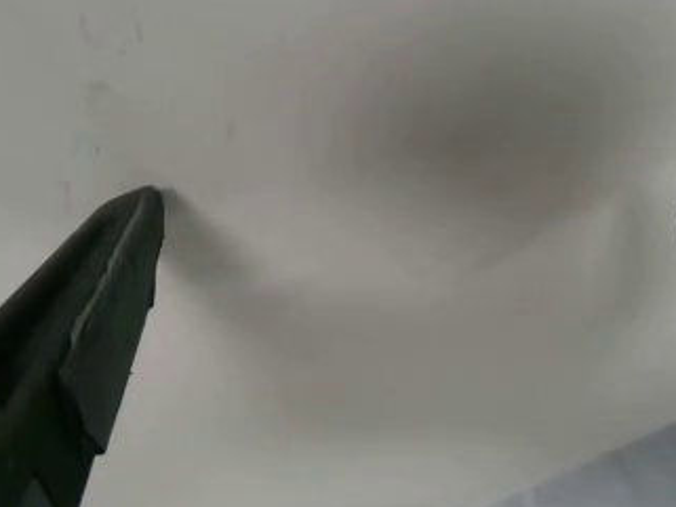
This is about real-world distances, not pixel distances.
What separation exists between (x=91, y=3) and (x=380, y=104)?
0.06m

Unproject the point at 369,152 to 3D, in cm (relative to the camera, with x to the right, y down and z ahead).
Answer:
(0.7, -2.3, 15.4)

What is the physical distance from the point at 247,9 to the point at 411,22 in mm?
32

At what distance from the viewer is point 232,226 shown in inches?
6.20

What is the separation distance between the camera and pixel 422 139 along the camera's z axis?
15.5 centimetres

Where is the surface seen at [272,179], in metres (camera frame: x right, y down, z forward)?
(-0.014, -0.016, 0.151)

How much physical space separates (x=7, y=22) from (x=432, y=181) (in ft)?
0.30

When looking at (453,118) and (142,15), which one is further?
(453,118)

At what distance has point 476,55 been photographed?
140mm

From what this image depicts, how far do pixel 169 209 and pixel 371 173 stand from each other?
46 mm

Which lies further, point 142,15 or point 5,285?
point 5,285

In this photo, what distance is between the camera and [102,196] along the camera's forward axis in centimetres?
14.2

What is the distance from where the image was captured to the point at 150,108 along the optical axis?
0.13 metres

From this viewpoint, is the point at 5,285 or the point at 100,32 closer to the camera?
the point at 100,32

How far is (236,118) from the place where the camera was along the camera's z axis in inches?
5.37

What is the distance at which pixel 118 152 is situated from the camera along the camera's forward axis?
13.5 cm

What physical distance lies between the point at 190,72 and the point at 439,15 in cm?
4.8

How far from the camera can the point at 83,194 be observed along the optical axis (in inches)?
5.54

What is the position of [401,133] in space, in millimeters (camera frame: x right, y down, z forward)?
(14, -27, 152)

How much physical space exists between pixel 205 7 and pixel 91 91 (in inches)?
1.02

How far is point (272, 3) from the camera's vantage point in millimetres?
117
